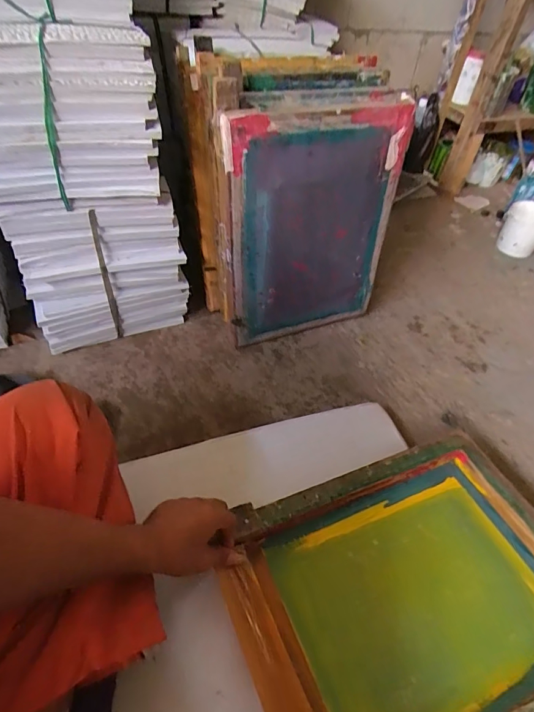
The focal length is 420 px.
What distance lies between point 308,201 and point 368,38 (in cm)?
76.8

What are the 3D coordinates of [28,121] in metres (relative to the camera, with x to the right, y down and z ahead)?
(-0.326, -0.321, 0.573)

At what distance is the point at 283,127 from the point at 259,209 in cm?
13.8

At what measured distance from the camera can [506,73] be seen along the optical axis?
1.12 meters

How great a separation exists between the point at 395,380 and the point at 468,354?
20.4 cm

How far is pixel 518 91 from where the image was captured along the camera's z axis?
4.361ft

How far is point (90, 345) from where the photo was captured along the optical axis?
33.75 inches

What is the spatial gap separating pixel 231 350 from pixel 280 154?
0.39 metres

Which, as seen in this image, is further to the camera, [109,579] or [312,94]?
[312,94]

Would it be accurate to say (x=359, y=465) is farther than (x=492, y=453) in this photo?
No

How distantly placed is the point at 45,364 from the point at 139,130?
470 mm

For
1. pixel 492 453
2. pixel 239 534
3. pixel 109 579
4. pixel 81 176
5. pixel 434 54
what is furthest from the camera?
pixel 434 54

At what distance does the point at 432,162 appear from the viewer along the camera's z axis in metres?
1.42

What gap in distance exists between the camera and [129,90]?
606 millimetres

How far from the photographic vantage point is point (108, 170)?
65.2 centimetres

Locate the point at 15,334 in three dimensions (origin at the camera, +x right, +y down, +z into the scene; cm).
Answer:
(-51.4, -4.3, 85.5)

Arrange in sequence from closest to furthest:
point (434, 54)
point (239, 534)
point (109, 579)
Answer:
point (109, 579) → point (239, 534) → point (434, 54)

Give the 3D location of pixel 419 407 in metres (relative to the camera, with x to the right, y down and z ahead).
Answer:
(0.304, 0.102, 0.836)

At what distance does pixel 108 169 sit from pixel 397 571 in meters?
0.74

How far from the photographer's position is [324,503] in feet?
2.06

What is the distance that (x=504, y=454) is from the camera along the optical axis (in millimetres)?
779

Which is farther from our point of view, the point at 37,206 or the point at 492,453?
the point at 492,453

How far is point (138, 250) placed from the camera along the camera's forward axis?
788 mm
